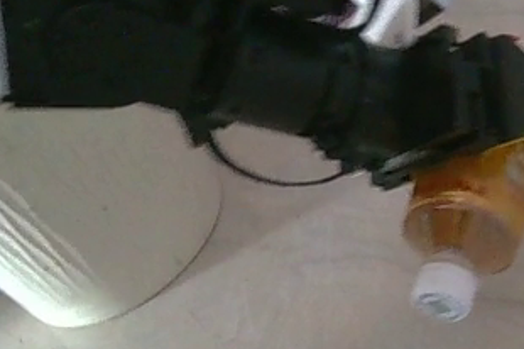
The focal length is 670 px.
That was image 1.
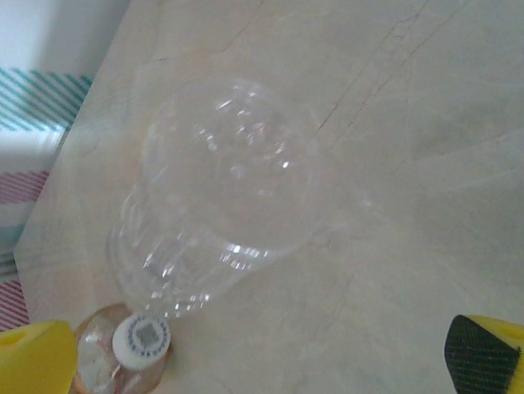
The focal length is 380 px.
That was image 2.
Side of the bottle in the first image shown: right.
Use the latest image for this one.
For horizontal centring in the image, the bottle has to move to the right.
